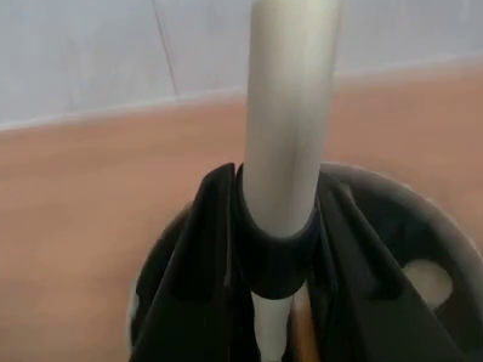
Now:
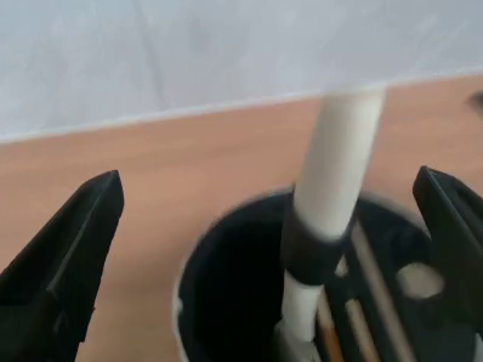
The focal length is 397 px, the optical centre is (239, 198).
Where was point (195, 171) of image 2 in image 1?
[204, 158]
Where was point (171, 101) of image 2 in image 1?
[184, 86]
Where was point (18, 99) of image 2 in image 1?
[31, 83]
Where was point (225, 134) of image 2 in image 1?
[237, 120]
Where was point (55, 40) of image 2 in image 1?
[65, 23]
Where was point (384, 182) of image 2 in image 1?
[403, 173]
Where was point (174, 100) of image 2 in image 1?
[187, 85]
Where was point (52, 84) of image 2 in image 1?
[64, 69]
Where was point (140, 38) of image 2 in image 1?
[150, 20]
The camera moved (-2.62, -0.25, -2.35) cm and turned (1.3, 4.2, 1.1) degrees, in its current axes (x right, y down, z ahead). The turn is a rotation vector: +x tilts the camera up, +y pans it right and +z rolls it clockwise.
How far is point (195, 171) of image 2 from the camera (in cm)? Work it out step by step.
In image 1: (204, 158)
Lens distortion: small
Corrected for the turn = (204, 158) rotated by (-1.3, -4.2, -1.1) degrees = (174, 168)
Shift in x = 174 - 195 = -21 px
Pixels from centre = 174 - 239 = -65 px
Depth = (focal length · move right - pixels from centre · move ahead) / shift = (397 · (-2.62) - (-65) · (-2.35)) / (-21) = (-1040.14 - 152.75) / (-21) = -1192.89 / (-21) = 56.8 cm
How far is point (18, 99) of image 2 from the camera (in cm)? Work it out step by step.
In image 1: (31, 83)
Lens distortion: small
Corrected for the turn = (31, 83) rotated by (-1.3, -4.2, -1.1) degrees = (-8, 92)
Shift in x = -8 - 18 = -26 px
Pixels from centre = -8 - 239 = -247 px
Depth = (focal length · move right - pixels from centre · move ahead) / shift = (397 · (-2.62) - (-247) · (-2.35)) / (-26) = (-1040.14 - 580.45) / (-26) = -1620.59 / (-26) = 62.3 cm
